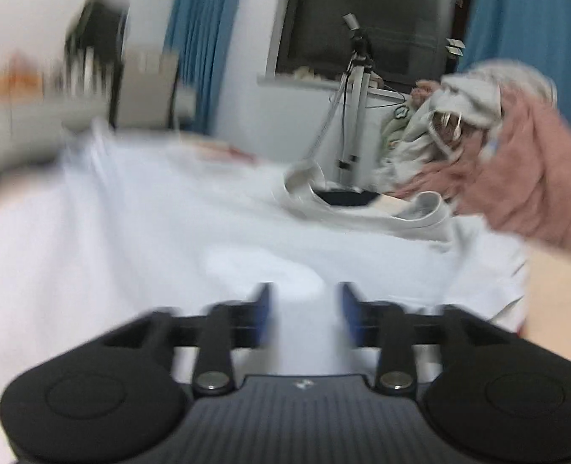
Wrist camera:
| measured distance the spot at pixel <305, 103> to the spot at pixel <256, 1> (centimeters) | 71 |
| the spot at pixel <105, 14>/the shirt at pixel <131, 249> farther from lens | spot at pixel <105, 14> |
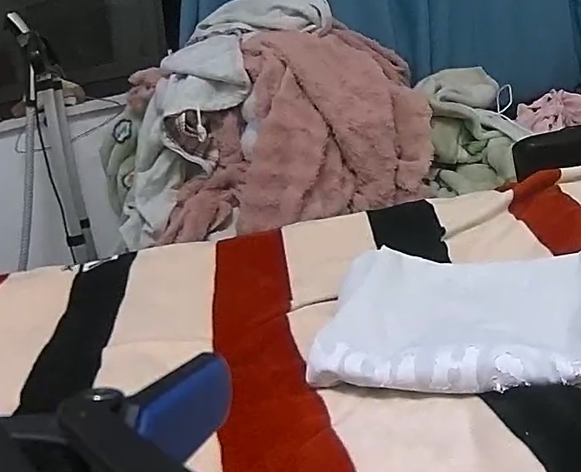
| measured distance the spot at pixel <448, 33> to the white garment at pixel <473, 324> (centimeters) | 158 |
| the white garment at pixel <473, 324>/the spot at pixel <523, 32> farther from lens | spot at pixel <523, 32> |
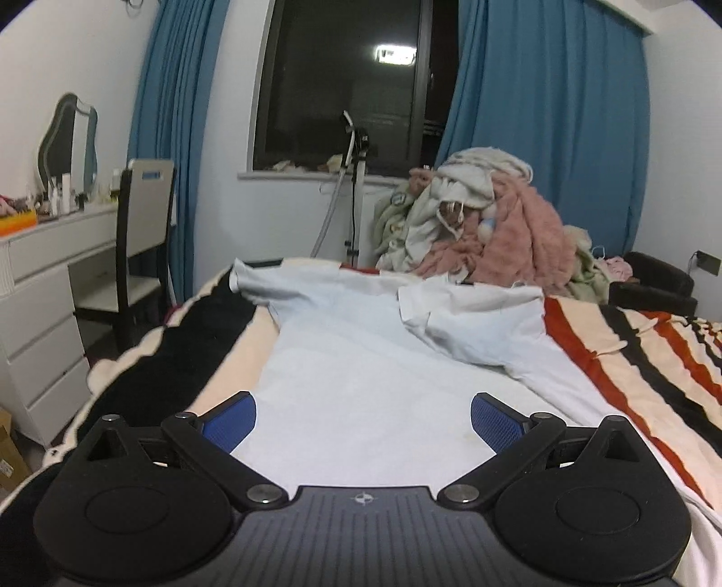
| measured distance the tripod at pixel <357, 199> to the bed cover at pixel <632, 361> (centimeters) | 116 |
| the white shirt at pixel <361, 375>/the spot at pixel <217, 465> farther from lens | white shirt at pixel <361, 375> |
